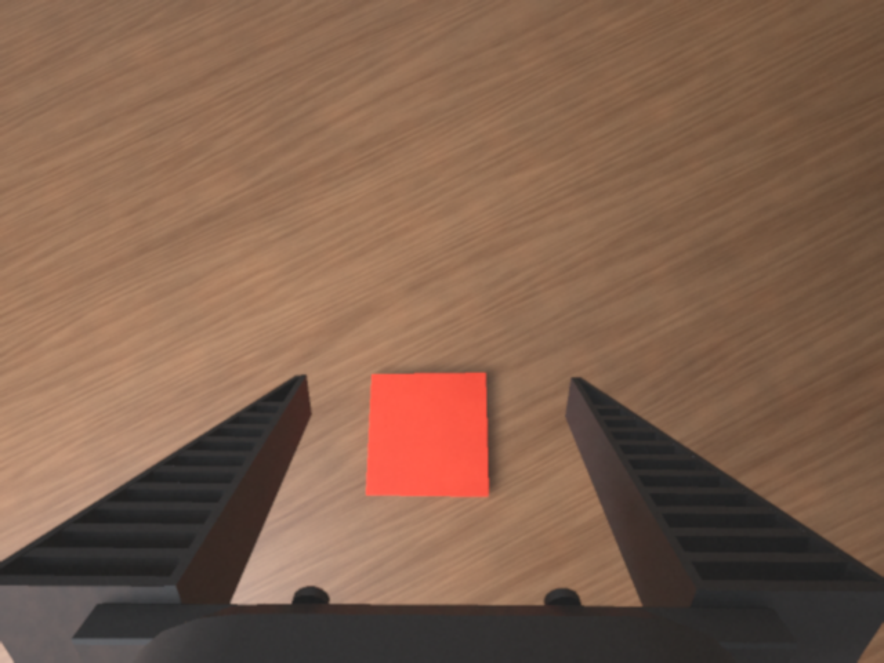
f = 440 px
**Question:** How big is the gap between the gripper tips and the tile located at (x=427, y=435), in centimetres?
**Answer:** 5.3 centimetres

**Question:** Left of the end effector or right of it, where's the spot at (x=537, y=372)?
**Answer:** Right

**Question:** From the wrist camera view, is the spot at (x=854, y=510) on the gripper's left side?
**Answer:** Nope

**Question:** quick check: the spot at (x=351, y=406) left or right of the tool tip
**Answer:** Left

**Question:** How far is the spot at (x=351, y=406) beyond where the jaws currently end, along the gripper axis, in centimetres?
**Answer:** 4.7 centimetres

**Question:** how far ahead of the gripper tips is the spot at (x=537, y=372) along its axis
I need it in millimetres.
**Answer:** 50 millimetres

